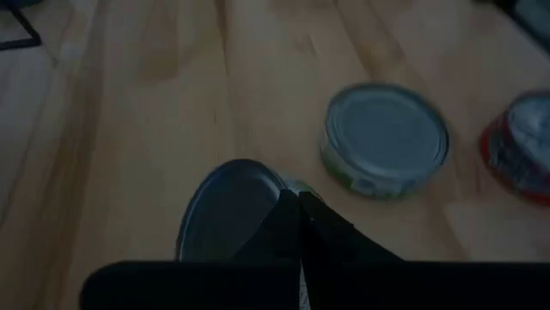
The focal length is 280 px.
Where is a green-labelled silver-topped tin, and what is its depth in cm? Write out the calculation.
Pixel: (384, 141)
Opposite edges: (325, 126), (445, 156)
Size in pixels = √((445 - 325)² + (156 - 126)²) = 124 px
Real size ≈ 8.2 cm
Distance = focal length · real size / size in pixels = 280 · 8.2 / 124 = 18.5 cm
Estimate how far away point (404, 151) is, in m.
0.188
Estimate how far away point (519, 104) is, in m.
0.210
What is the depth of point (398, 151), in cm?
18.8
